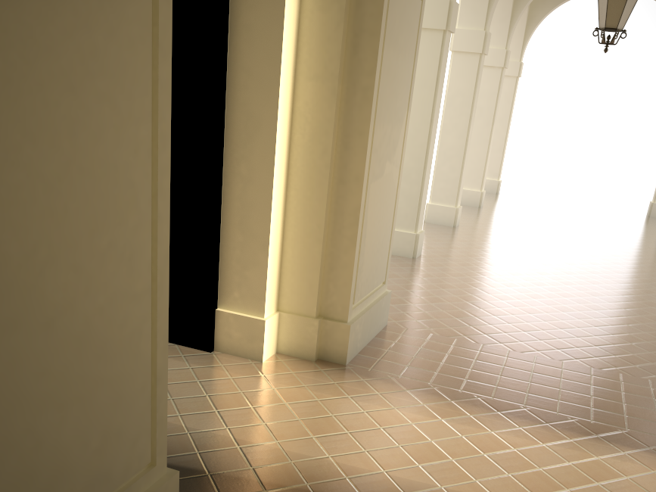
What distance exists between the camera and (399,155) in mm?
7201

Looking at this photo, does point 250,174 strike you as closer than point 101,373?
No

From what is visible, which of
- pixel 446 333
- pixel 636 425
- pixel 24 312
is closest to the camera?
pixel 24 312

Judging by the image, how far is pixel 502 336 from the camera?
7818mm

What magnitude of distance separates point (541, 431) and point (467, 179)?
1370cm

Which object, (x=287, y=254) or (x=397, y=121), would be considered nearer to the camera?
(x=287, y=254)

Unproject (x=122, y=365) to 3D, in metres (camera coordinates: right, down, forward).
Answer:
(-0.96, 0.55, 3.06)

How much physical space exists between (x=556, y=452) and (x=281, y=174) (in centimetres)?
337

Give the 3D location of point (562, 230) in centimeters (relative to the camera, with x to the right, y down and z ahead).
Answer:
(567, -37, 1614)

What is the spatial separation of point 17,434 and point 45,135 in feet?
3.66

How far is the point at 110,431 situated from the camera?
304cm

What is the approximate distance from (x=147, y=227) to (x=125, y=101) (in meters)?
0.56

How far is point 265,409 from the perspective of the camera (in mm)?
5344

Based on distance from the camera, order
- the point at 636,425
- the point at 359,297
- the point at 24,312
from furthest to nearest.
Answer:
1. the point at 359,297
2. the point at 636,425
3. the point at 24,312

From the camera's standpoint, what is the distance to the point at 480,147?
18.3m

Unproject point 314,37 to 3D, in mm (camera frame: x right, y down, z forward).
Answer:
(-112, -1749, 5991)

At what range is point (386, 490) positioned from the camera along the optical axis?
4.32m

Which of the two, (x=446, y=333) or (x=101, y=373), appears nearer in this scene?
(x=101, y=373)

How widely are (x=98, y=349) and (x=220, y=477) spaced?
1818 millimetres

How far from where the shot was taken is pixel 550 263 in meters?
12.3

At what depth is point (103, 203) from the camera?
9.18 ft

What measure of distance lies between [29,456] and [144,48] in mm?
1733

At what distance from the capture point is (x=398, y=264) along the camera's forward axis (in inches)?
429
